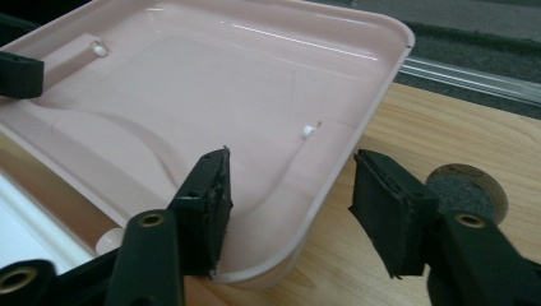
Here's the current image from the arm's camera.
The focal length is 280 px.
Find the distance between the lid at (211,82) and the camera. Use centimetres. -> About 17.3 centimetres.
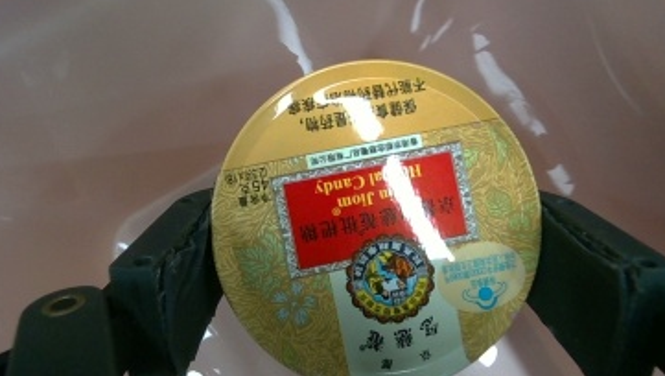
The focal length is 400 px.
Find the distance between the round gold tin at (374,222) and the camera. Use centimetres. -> About 7.9 centimetres.
